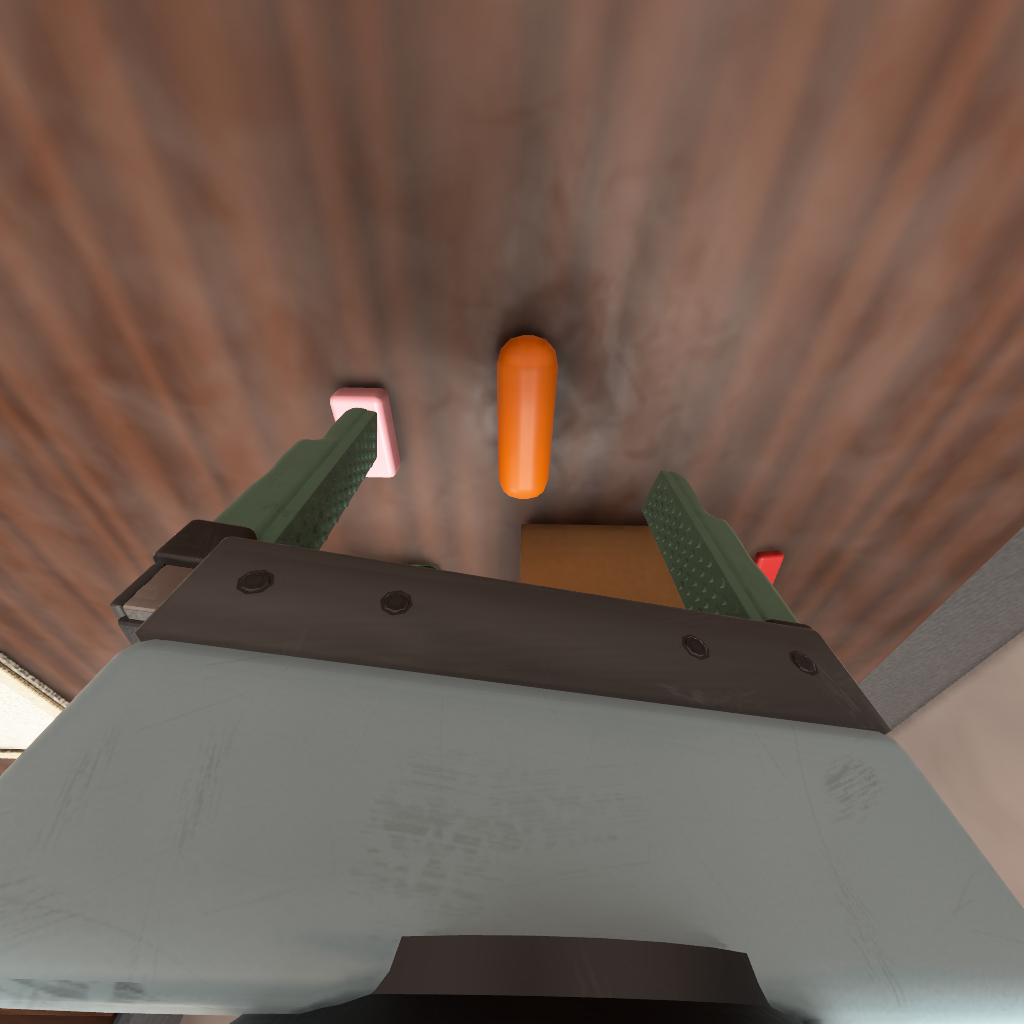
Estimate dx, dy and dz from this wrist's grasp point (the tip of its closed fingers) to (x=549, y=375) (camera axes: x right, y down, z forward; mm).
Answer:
(15, -45, 29)

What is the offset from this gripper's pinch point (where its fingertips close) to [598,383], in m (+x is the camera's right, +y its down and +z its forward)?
(0.044, -0.051, 0.057)

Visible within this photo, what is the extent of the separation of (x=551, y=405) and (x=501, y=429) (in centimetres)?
2.9

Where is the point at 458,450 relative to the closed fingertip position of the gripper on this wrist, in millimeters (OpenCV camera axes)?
(-36, -19, 82)

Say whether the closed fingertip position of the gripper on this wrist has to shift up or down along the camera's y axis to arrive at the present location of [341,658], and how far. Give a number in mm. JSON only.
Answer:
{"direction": "down", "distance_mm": 39}

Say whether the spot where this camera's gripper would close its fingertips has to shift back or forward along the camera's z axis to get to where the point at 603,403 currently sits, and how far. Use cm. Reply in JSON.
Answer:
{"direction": "forward", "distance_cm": 6.4}

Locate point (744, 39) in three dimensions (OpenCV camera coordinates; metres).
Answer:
(0.083, -0.168, 0.135)

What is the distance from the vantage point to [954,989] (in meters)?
0.04

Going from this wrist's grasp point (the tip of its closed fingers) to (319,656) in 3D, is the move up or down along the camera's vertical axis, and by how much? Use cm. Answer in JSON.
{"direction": "down", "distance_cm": 3.8}

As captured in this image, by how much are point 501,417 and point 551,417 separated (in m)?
0.03

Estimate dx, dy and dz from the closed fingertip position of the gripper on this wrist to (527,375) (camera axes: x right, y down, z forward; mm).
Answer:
(4, -44, 25)

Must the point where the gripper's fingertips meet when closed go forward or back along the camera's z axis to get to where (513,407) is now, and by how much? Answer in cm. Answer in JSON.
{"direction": "forward", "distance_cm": 3.6}

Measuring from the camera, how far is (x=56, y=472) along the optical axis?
0.25 m

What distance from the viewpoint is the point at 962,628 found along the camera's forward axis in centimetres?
156.1

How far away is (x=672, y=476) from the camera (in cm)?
14.9

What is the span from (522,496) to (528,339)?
0.08 metres

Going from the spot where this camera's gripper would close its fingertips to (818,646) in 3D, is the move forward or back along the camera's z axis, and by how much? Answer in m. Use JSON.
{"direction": "back", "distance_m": 0.080}

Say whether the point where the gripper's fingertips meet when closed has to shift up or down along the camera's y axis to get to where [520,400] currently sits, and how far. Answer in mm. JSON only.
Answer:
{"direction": "up", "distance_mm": 35}

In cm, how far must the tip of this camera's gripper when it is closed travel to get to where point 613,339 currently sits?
9.5

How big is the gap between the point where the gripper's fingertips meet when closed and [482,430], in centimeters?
8.2
